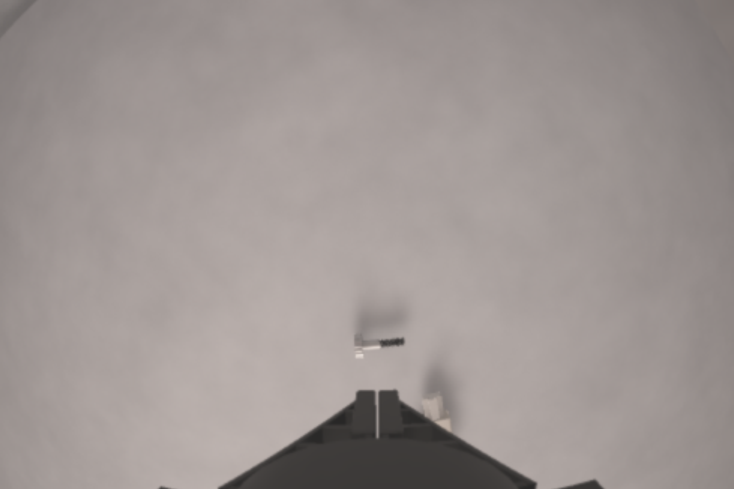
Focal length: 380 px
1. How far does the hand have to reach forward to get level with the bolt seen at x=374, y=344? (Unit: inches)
Something like 3.5 in.
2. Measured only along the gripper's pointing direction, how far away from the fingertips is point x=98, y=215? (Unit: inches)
3.8 in forward.
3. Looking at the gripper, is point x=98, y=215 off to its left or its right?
I'd say left.
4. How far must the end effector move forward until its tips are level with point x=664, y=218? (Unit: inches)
4.0 in from the fingertips.
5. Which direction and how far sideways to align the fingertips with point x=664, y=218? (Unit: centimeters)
21.4 cm to the right to line up with point x=664, y=218.
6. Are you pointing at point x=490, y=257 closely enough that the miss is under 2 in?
Nope.
